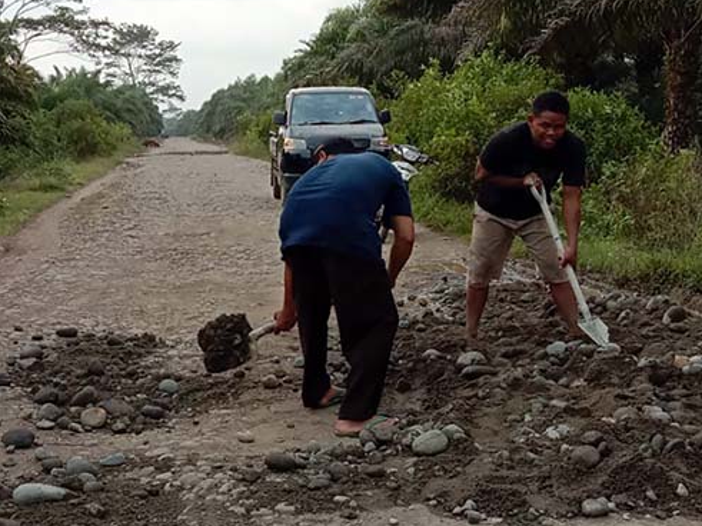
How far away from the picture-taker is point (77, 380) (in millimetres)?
5826

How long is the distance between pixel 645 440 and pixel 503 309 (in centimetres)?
288

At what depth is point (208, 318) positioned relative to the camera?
7.63 m

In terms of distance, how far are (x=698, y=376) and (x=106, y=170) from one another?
24436 mm

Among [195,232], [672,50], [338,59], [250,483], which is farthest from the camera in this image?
[338,59]

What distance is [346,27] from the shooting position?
3600 cm

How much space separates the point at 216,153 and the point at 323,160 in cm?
3868

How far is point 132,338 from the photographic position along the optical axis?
6963 millimetres

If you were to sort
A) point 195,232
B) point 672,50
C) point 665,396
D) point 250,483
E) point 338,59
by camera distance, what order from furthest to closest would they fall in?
point 338,59 > point 672,50 > point 195,232 > point 665,396 > point 250,483

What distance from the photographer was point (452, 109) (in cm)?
1377

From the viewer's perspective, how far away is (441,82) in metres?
16.9

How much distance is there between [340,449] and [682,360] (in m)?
2.04

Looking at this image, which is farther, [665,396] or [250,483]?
[665,396]

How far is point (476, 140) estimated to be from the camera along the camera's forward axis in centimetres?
1338

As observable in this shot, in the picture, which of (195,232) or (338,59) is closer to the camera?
(195,232)

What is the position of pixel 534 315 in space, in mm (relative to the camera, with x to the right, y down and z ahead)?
(1131, 323, 7114)

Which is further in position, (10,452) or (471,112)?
(471,112)

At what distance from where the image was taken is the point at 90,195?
1892cm

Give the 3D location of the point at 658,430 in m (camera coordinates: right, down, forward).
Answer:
(1.25, 0.68, 4.72)

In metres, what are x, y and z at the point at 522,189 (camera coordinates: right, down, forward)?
(0.94, -0.41, 6.30)

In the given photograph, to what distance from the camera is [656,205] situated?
10.3m

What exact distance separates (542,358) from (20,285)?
4856 millimetres

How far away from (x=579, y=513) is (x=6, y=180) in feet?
62.6
